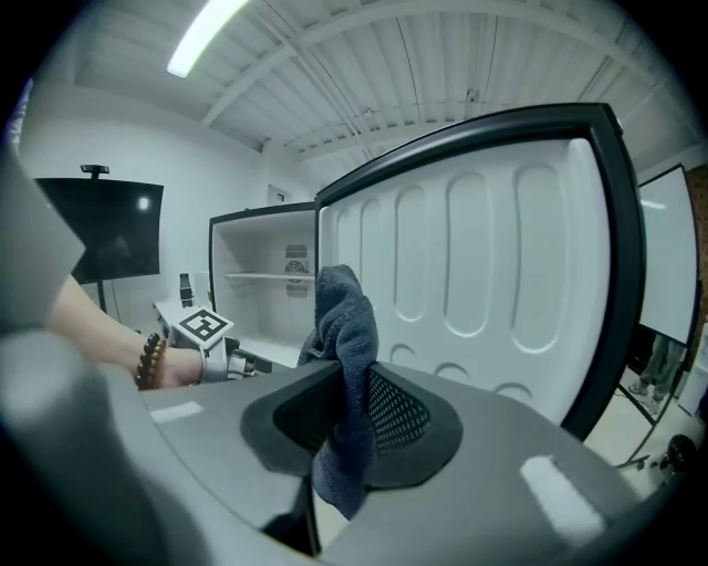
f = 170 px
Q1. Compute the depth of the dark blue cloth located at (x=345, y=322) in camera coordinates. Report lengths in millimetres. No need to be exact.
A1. From where the picture was taken, the dark blue cloth located at (x=345, y=322) is about 103 mm away.

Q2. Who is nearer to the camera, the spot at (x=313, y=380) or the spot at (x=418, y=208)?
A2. Comparing the spot at (x=313, y=380) and the spot at (x=418, y=208), the smaller distance from the camera belongs to the spot at (x=313, y=380).

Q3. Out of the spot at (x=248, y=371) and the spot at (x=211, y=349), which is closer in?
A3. Comparing the spot at (x=248, y=371) and the spot at (x=211, y=349), the smaller distance from the camera belongs to the spot at (x=211, y=349).

